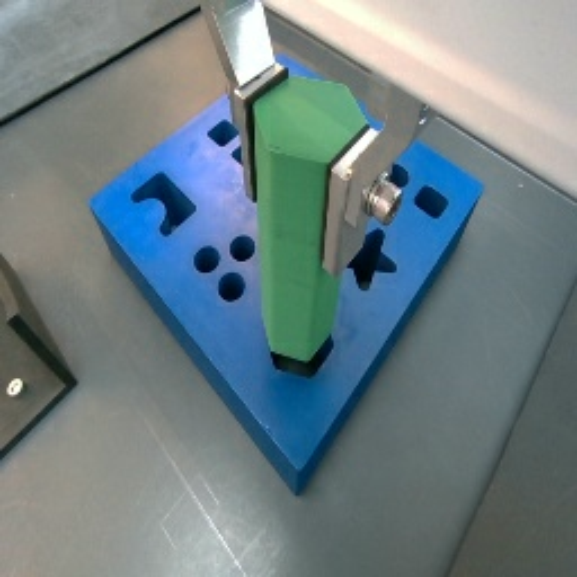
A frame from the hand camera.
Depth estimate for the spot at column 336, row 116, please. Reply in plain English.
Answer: Measured from the camera, the spot at column 336, row 116 is 0.123 m away.
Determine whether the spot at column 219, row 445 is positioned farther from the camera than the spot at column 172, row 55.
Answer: no
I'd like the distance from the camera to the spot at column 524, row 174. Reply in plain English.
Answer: Judging by eye, the spot at column 524, row 174 is 0.352 m from the camera.
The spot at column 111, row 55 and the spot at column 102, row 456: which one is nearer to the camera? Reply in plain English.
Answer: Out of the spot at column 111, row 55 and the spot at column 102, row 456, closest to the camera is the spot at column 102, row 456.
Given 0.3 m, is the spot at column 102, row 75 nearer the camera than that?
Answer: no
